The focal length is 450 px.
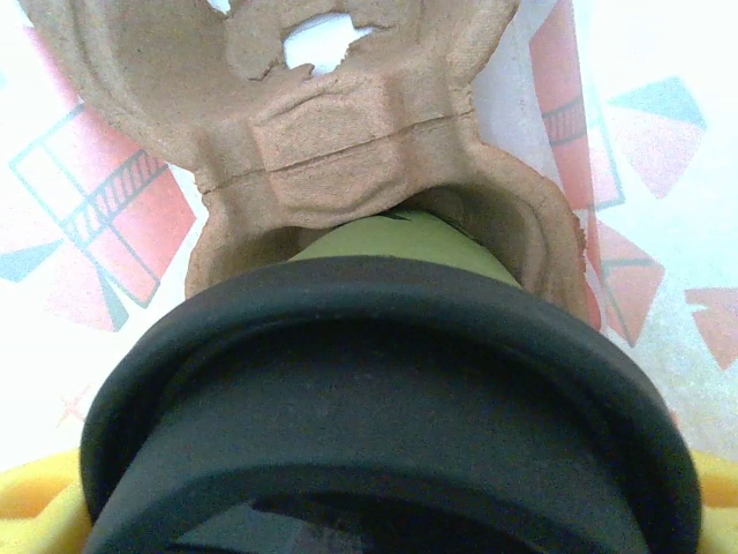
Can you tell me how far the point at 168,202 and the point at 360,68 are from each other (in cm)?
8.6

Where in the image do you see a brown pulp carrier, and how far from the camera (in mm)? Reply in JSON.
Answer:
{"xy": [347, 127], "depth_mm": 129}

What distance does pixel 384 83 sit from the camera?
12.4 cm

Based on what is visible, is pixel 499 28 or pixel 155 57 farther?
pixel 155 57

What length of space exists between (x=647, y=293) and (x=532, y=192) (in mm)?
63

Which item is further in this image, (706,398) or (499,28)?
(706,398)

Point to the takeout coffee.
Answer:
(399, 238)

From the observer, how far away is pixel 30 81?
14.6 centimetres

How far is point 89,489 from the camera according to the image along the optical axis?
0.065 m

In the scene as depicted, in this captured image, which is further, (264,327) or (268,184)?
(268,184)

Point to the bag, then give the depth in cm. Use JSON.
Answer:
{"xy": [92, 219], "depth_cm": 16.3}

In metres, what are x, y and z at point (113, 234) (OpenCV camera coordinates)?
(-0.092, -0.016, 0.166)

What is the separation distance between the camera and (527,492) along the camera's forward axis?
46mm

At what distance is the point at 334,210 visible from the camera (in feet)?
0.456

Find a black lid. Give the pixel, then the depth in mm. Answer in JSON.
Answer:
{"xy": [381, 381], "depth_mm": 52}

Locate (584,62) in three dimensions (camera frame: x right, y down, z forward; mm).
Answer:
(63, -61, 128)

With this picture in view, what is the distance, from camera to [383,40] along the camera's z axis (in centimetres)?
13.5

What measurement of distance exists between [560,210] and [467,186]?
0.027 m

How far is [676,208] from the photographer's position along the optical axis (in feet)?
0.460

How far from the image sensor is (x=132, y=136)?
14.4 cm
